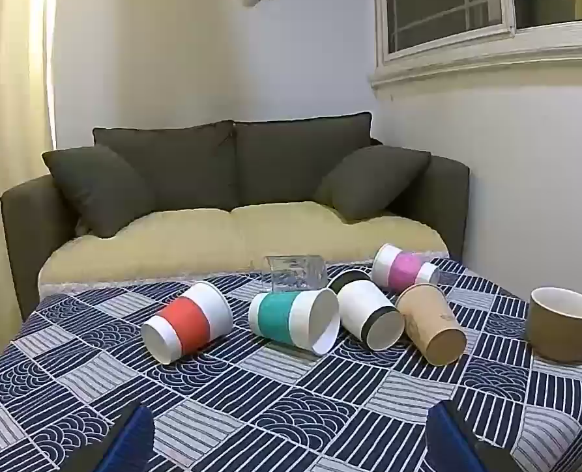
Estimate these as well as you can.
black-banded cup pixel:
(369, 313)
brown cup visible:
Yes.
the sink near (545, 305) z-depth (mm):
Not in this picture.
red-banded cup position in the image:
(189, 321)
